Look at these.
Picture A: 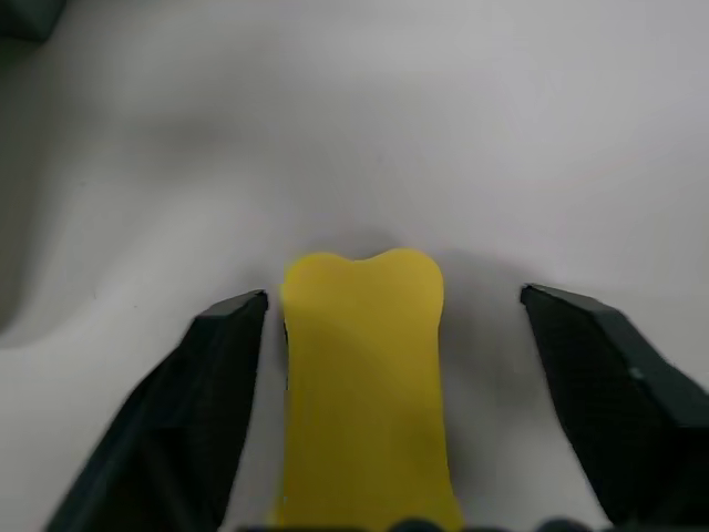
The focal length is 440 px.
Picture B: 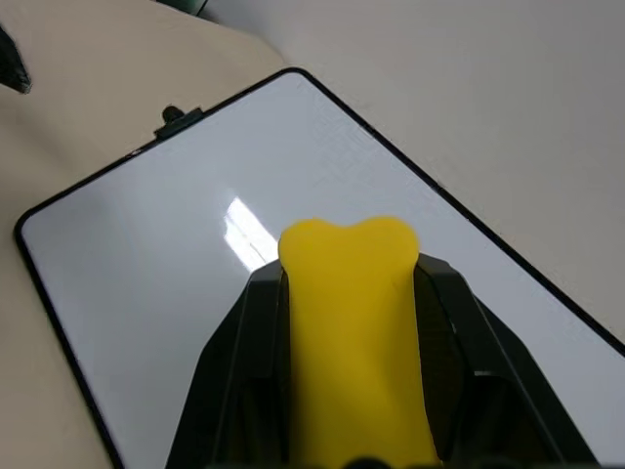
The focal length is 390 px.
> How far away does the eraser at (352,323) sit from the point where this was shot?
83 mm
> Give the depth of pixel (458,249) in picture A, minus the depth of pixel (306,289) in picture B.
27 mm
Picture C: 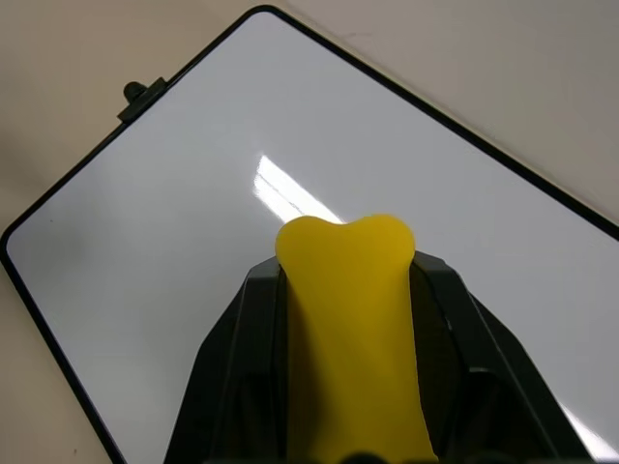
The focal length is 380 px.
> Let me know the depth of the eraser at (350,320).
84 mm
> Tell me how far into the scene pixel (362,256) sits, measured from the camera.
87 mm
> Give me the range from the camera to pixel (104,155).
204 mm
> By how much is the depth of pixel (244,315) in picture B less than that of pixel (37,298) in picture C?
115 mm
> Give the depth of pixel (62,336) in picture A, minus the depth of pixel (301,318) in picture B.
23 mm
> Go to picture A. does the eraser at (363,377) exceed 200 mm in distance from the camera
No
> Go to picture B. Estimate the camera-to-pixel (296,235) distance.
92 mm
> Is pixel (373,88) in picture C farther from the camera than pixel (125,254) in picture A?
Yes
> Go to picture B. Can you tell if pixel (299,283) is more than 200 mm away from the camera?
No
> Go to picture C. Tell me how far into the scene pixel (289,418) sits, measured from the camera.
80 mm
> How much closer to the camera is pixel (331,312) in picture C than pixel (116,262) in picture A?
30 mm
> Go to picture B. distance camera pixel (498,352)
63 mm
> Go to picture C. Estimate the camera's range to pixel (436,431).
71 mm
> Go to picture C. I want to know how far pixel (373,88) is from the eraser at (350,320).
138 mm
